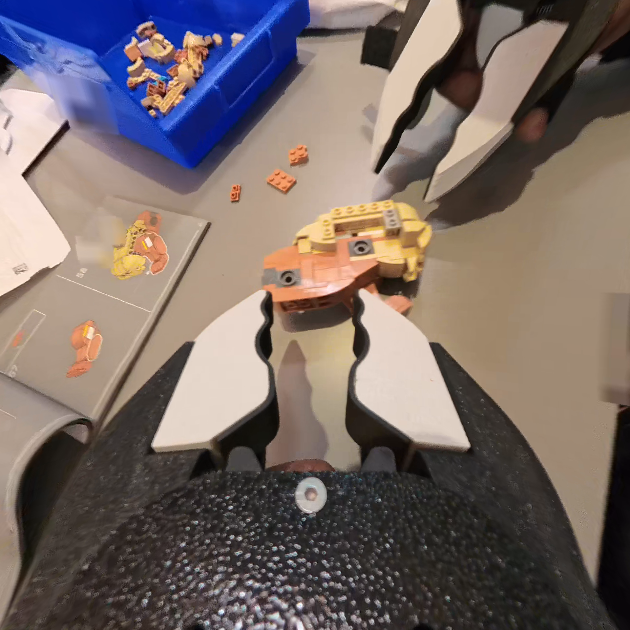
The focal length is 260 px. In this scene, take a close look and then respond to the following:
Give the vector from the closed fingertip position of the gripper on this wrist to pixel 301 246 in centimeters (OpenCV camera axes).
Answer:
(-0.8, -3.5, 3.2)

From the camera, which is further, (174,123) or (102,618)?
(174,123)

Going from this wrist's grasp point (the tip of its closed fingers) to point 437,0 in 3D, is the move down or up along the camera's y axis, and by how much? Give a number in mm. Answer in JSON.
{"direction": "up", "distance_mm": 166}

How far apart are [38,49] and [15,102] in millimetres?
240

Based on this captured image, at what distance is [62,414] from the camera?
0.590ft

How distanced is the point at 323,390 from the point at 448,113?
267 mm

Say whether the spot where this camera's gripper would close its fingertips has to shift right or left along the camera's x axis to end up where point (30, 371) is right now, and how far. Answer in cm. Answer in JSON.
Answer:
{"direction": "left", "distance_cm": 23.3}

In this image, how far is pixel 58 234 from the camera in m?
0.267

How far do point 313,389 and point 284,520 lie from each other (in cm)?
13.7

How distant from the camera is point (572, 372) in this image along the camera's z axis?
0.161 metres

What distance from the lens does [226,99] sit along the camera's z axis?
9.49 inches

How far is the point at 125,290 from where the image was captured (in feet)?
0.753

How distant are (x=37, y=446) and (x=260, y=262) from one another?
7.27 inches

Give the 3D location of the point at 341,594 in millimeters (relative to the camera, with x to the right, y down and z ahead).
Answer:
(4, 41, 38)

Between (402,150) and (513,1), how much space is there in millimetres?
100

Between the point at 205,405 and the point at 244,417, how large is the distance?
0.038 ft

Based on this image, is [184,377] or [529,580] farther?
[184,377]

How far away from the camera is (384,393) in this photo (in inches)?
2.90

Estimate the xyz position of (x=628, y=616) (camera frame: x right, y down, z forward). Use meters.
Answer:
(0.143, 0.138, 0.121)

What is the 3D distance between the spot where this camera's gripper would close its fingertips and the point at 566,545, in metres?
0.118

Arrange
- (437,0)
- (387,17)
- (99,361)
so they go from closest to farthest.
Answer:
1. (437,0)
2. (99,361)
3. (387,17)

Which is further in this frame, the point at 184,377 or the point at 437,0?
the point at 437,0

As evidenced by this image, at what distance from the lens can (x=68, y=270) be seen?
0.247 meters

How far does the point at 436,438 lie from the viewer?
0.063 metres

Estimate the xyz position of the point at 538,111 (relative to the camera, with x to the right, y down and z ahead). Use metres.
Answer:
(0.126, -0.115, 0.149)

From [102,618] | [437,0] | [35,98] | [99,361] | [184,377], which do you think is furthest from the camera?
[35,98]

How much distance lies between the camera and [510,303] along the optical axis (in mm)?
179
